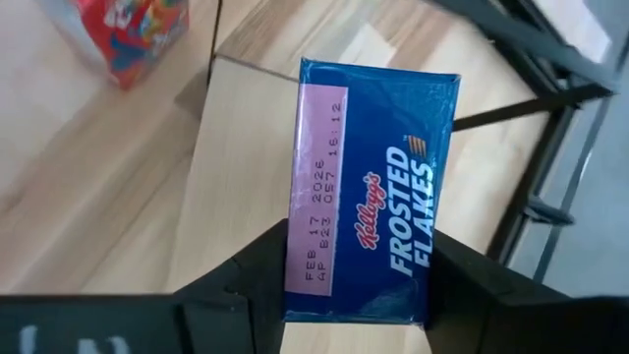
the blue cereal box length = 0.064 metres.
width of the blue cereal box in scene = 0.037 metres.
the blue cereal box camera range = 0.080 metres.
